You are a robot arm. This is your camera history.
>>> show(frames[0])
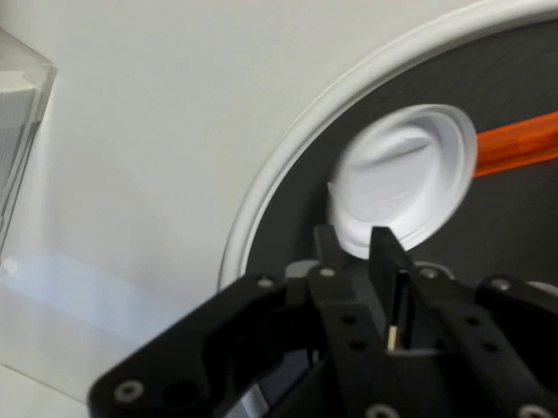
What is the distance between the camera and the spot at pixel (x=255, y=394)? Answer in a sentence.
Relative to the camera, the spot at pixel (x=255, y=394) sits at a depth of 35.1 centimeters.
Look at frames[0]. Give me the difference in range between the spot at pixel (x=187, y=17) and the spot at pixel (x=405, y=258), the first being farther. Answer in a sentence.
The depth of the spot at pixel (x=187, y=17) exceeds that of the spot at pixel (x=405, y=258) by 14.7 centimeters.
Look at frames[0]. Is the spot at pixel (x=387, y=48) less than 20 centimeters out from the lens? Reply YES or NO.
NO
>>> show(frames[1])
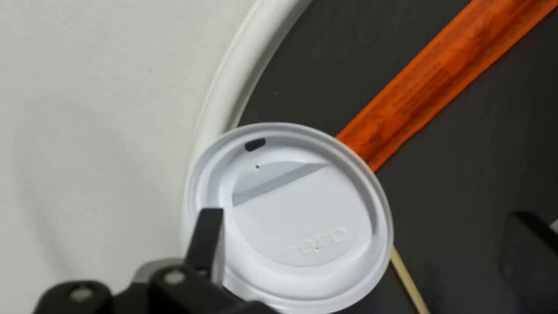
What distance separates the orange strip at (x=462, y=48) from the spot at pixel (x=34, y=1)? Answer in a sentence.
Measured in 3D, the distance from the orange strip at (x=462, y=48) to the spot at pixel (x=34, y=1) is 19.2 centimeters.
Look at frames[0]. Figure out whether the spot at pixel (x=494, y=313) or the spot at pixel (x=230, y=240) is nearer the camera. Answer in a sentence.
Checking the spot at pixel (x=230, y=240) against the spot at pixel (x=494, y=313), the one with less depth is the spot at pixel (x=494, y=313).
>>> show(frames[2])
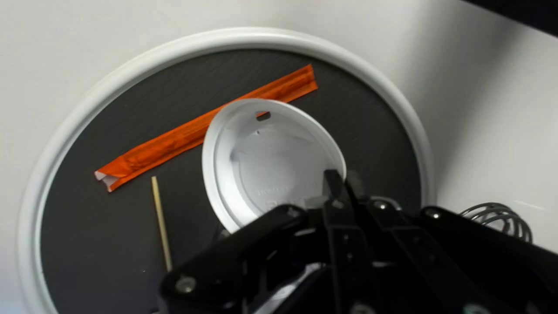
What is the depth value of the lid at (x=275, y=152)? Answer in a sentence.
The lid at (x=275, y=152) is at a depth of 18.0 centimeters.
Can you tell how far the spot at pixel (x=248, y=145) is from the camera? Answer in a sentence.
The depth at the spot at pixel (x=248, y=145) is 18.5 centimeters.
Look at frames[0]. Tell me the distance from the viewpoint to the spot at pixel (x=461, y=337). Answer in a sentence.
The spot at pixel (x=461, y=337) sits 9.2 centimeters from the camera.
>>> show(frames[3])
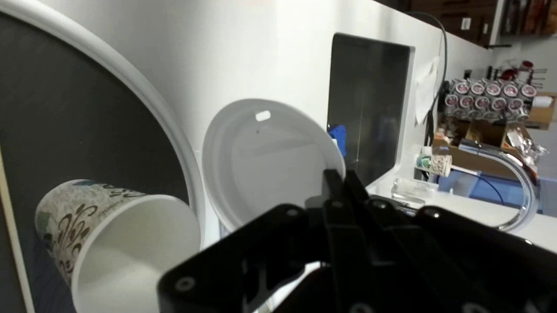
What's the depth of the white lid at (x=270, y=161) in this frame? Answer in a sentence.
The estimated depth of the white lid at (x=270, y=161) from the camera is 20.0 centimeters.
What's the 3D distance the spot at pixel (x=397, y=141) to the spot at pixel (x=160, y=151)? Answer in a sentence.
The straight-line distance between the spot at pixel (x=397, y=141) and the spot at pixel (x=160, y=151) is 88.7 centimeters.
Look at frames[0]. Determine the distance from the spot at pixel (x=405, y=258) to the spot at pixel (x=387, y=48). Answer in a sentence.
The vector from the spot at pixel (x=405, y=258) to the spot at pixel (x=387, y=48) has a length of 16.4 centimeters.
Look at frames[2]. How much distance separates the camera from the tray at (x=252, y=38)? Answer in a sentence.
The photo places the tray at (x=252, y=38) at a depth of 30.2 centimeters.
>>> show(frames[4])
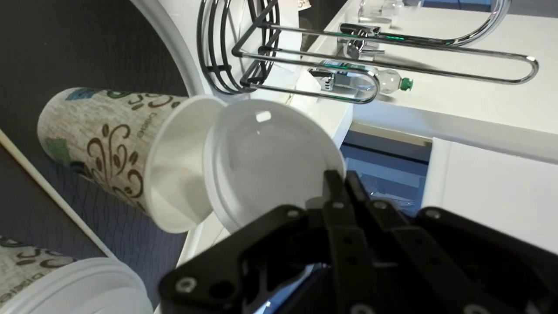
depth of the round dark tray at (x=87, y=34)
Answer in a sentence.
The round dark tray at (x=87, y=34) lies at roughly 23.4 centimeters from the camera.
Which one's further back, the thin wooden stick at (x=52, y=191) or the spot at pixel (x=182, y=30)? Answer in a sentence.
For the thin wooden stick at (x=52, y=191) versus the spot at pixel (x=182, y=30), the deeper object is the spot at pixel (x=182, y=30).
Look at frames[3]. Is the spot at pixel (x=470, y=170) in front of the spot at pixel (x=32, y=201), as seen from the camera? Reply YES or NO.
NO
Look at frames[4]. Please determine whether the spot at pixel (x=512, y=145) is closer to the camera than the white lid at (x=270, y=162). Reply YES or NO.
NO
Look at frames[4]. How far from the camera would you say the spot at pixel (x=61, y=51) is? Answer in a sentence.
The depth at the spot at pixel (x=61, y=51) is 22.0 centimeters.
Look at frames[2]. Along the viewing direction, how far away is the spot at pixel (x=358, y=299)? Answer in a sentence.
The distance between the lens and the spot at pixel (x=358, y=299) is 7.2 centimeters.
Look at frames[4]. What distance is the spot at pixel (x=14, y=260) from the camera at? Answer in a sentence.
Looking through the camera, the spot at pixel (x=14, y=260) is about 15.5 centimeters away.
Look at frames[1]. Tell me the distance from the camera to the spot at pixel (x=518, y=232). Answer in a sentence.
Along the camera's viewing axis, the spot at pixel (x=518, y=232) is 15.1 centimeters out.
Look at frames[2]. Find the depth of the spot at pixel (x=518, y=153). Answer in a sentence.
The estimated depth of the spot at pixel (x=518, y=153) from the camera is 44.7 centimeters.
